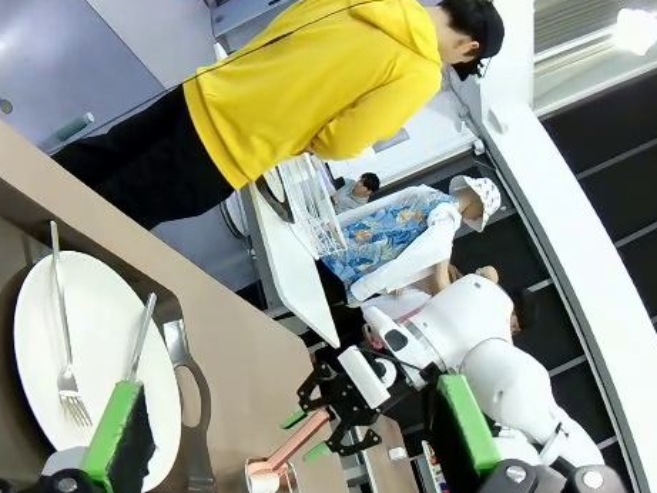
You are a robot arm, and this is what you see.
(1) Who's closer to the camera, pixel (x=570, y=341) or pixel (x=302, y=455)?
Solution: pixel (x=302, y=455)
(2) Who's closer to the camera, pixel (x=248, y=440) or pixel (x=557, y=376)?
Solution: pixel (x=248, y=440)
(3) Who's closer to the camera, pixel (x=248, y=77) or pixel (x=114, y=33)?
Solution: pixel (x=248, y=77)
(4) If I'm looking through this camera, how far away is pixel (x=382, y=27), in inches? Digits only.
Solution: 44.8
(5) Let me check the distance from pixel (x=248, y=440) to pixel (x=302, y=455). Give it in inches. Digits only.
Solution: 9.7
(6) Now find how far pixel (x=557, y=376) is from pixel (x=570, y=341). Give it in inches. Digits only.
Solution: 11.0
